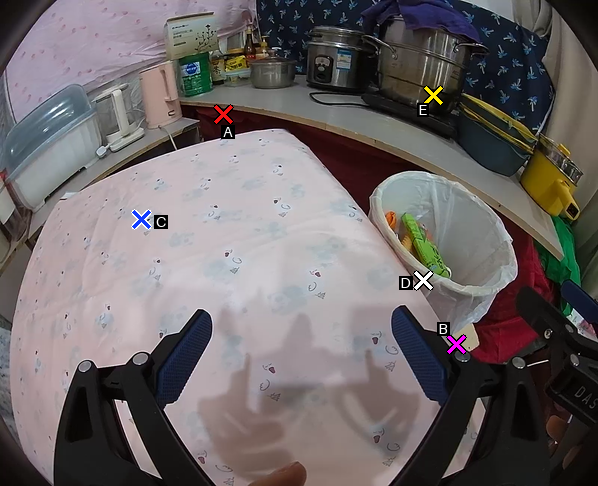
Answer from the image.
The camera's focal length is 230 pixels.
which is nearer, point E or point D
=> point D
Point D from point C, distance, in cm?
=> 39.4
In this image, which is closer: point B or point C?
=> point C
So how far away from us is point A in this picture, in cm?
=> 65.3
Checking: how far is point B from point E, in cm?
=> 62.8
